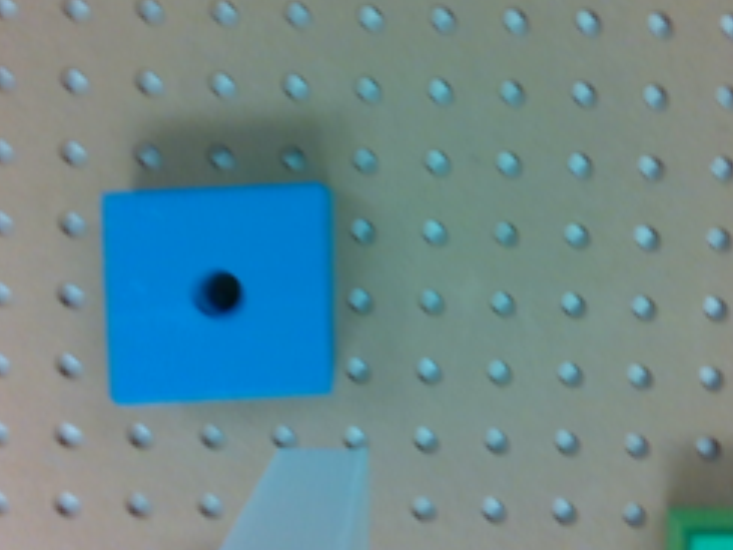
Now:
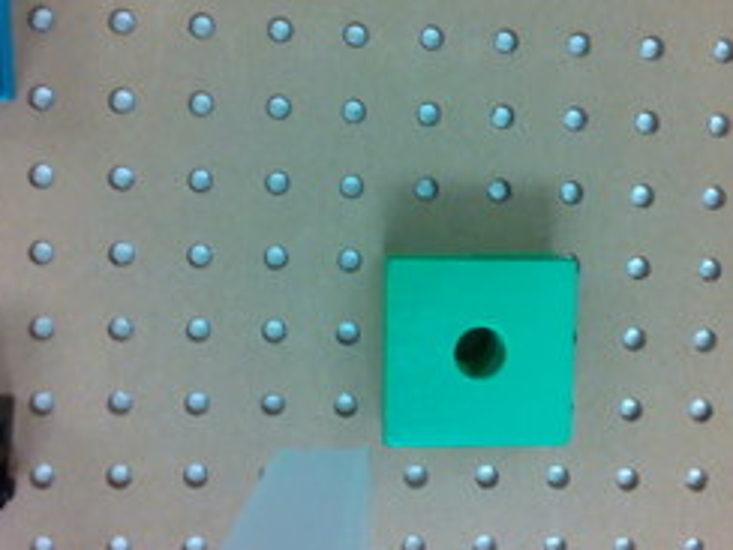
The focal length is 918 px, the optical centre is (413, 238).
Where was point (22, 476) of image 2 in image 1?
out of view
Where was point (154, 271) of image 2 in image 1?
[458, 531]
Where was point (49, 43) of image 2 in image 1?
[369, 325]
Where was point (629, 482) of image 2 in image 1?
out of view
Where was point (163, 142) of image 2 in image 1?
[468, 412]
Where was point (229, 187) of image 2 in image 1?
[527, 452]
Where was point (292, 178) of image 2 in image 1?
[585, 443]
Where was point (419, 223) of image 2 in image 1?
[704, 485]
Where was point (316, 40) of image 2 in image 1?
[609, 316]
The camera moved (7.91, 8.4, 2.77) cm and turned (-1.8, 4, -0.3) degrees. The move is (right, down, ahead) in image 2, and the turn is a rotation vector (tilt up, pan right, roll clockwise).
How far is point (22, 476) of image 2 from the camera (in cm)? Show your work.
In image 1: out of view, so can't triangulate
Depth ≈ 31.2 cm
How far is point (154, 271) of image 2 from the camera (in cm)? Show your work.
In image 1: (458, 531)
Lens distortion: small
With the camera's turn undone = (458, 531) rotated by (1.8, -4, 0.3) degrees = (392, 499)
Disparity in x = 392 − 154 = 238 px
Pixels from centre = 392 − 413 = -21 px
Depth = (focal length × move right − pixels from centre × move ahead) / disparity = (918 × 7.91 − (-21) × 2.77) / 238 = (7261.38 − (-58.17)) / 238 = 7319.55 / 238 = 30.8 cm
